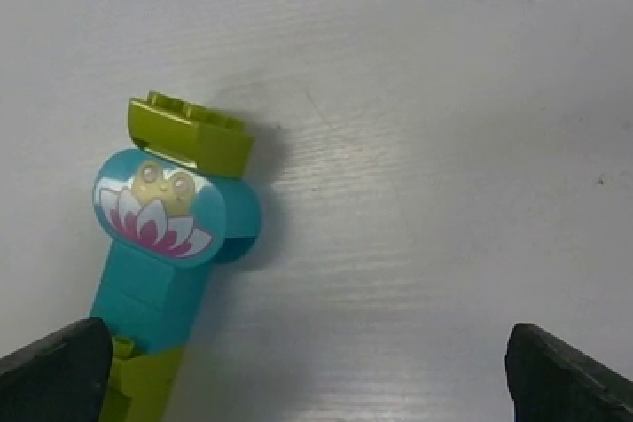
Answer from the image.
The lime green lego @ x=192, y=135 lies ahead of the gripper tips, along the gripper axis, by 12 centimeters.
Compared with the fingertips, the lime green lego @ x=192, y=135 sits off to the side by 5 centimeters to the left.
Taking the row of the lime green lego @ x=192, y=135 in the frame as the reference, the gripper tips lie below it.
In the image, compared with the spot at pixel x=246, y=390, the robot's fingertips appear higher.
